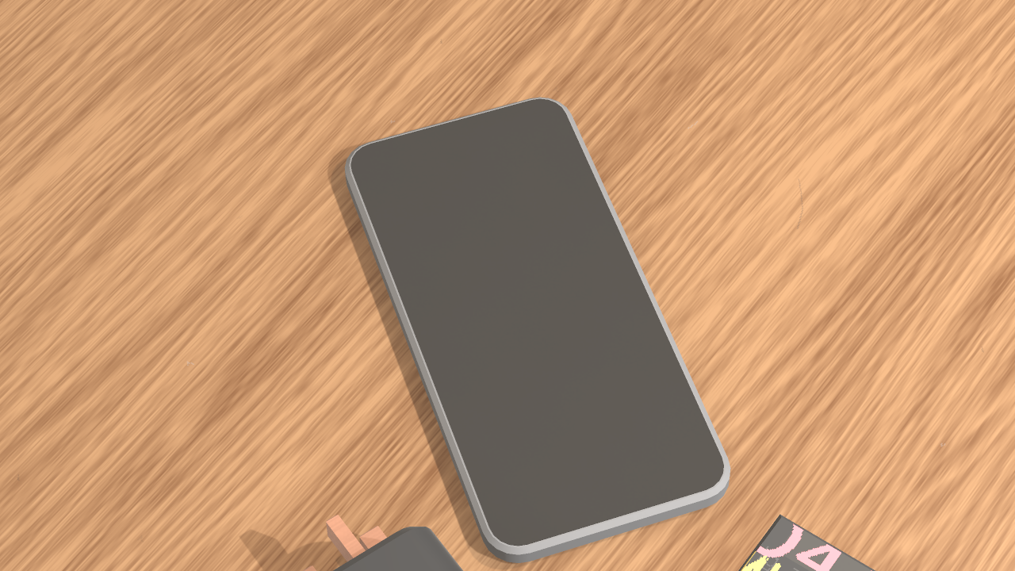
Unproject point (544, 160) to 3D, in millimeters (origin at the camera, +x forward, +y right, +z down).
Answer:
(792, 12, -39)

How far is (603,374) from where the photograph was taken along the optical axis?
74.7 centimetres

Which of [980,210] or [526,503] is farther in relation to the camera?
[980,210]

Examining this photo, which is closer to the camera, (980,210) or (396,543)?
(396,543)

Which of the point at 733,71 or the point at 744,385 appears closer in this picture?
the point at 744,385

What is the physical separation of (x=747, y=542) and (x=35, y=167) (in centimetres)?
25.7

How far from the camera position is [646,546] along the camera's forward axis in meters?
0.724

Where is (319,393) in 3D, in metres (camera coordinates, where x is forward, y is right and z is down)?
(0.753, -0.056, 0.032)

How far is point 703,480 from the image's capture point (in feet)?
2.384

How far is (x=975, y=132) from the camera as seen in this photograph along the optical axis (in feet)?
2.651

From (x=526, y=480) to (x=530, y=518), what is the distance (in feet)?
0.041

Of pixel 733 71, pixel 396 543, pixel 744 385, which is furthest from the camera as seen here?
pixel 733 71

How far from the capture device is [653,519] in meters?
0.724

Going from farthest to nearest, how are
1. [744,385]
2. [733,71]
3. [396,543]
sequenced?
[733,71]
[744,385]
[396,543]

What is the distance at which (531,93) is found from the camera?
818 mm

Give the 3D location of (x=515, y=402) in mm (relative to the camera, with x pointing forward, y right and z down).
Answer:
(742, 2, 34)

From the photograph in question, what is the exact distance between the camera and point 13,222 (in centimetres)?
78.9

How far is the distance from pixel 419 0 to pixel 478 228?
10.2 centimetres

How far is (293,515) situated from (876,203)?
209 mm

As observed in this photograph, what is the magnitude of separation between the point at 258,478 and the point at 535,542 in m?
0.085

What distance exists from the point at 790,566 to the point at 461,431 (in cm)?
25.4

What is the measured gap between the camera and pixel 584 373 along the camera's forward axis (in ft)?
2.452

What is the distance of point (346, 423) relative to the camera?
0.747 meters
